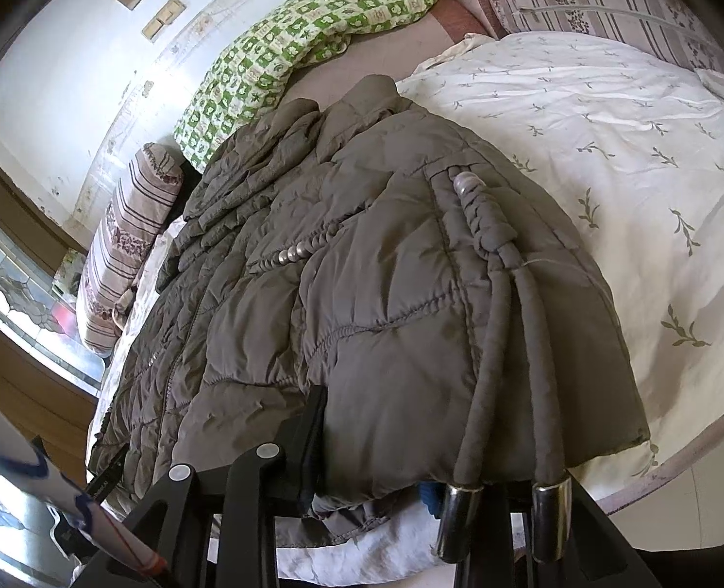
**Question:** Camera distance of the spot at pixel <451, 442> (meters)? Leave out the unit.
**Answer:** 0.065

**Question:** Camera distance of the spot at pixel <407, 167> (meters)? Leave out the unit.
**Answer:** 0.167

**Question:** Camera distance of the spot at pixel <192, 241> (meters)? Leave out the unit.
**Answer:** 0.390

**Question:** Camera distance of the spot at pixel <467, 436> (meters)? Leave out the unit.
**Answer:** 0.059

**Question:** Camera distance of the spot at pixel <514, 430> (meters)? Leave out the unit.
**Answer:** 0.058

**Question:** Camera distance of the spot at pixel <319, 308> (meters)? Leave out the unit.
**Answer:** 0.136

